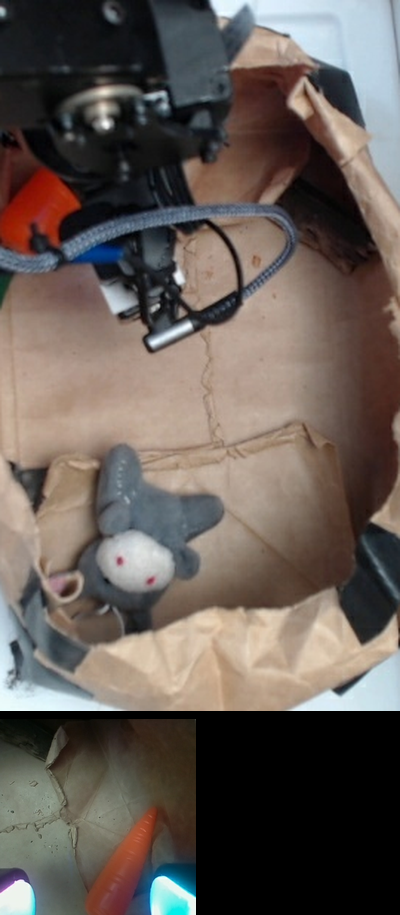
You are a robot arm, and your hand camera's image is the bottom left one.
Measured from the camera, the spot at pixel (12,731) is 12.0cm away.
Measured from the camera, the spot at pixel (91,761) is 13.6cm away.
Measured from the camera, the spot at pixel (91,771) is 13.6cm away.
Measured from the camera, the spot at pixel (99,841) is 13.7cm away.
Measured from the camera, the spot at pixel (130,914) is 13.0cm away.
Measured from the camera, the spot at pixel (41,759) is 13.2cm away.
